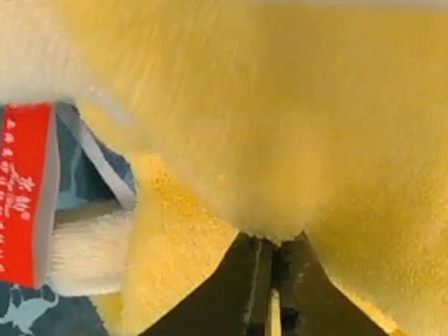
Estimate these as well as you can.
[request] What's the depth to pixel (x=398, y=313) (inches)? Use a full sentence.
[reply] From the viewpoint of this photo, pixel (x=398, y=313) is 5.1 in away.
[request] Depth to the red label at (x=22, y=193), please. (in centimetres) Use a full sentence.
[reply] Measured from the camera, the red label at (x=22, y=193) is 18.1 cm away.
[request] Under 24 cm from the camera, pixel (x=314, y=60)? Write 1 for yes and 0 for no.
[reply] 1
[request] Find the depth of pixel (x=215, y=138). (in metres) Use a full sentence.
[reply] From the viewpoint of this photo, pixel (x=215, y=138) is 0.119 m away.
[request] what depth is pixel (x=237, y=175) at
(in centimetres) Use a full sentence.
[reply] The range from the camera to pixel (x=237, y=175) is 12.2 cm.
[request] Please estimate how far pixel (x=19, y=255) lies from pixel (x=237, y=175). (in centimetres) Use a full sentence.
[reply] Taking depth into account, pixel (x=19, y=255) and pixel (x=237, y=175) are 8.7 cm apart.
